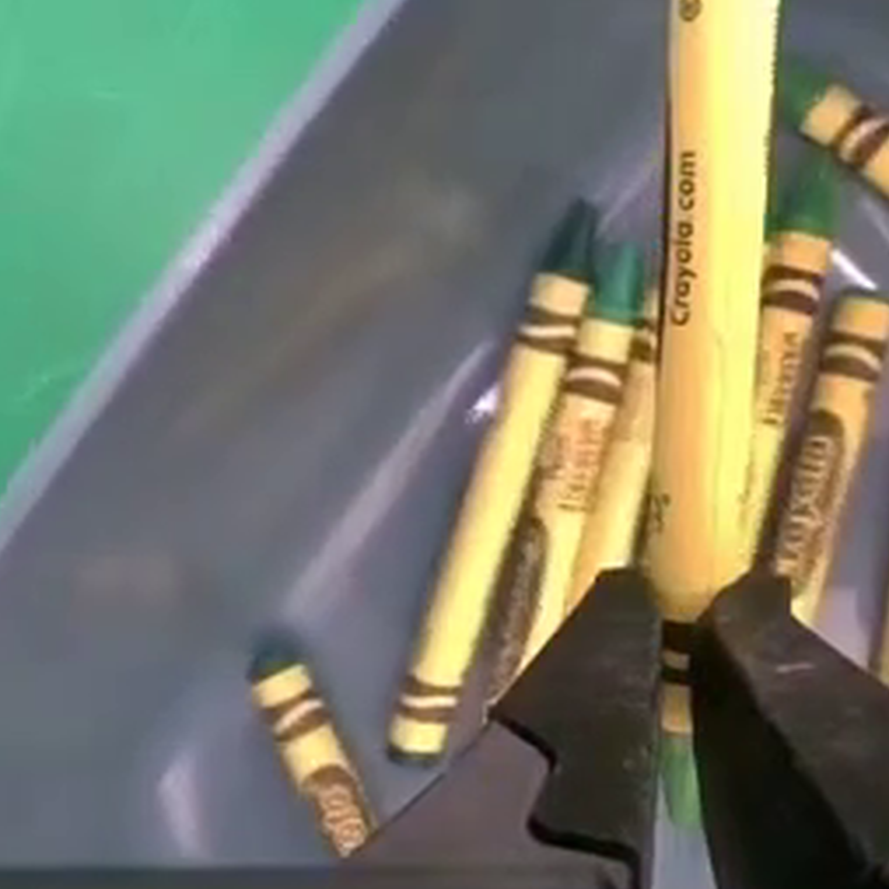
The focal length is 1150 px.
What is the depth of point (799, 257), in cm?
16.4
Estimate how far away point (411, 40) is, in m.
0.106
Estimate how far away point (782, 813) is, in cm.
7.6
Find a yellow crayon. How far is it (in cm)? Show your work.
Pixel: (561, 281)
Opposite edges: (409, 761), (586, 204)
Size in pixels = √((586 − 409)² + (761 − 204)²) = 584 px
Physical size ≈ 8.7 cm
Depth = focal length × physical size / size in pixels = 1150 × 8.7 / 584 = 17.1 cm
